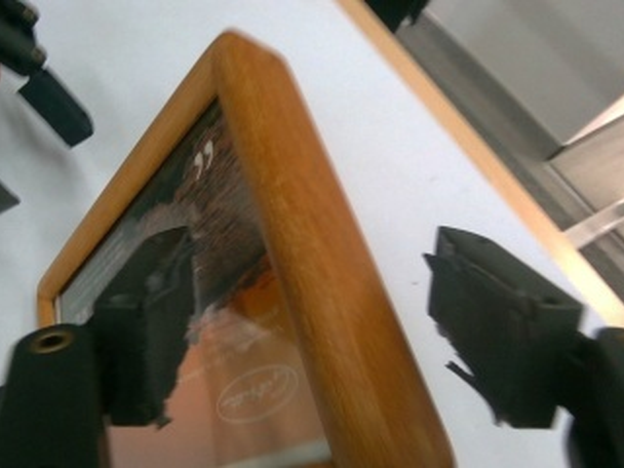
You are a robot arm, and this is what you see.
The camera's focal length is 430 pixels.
the surface at [541, 119] to the surface at [490, 26] straight line = 0.40 m
true distance the surface at [428, 131] to the surface at [4, 236] = 0.33 m
the surface at [490, 26] or the surface at [47, 203] nearer camera = the surface at [47, 203]
the surface at [4, 236] depth estimate = 0.22 m
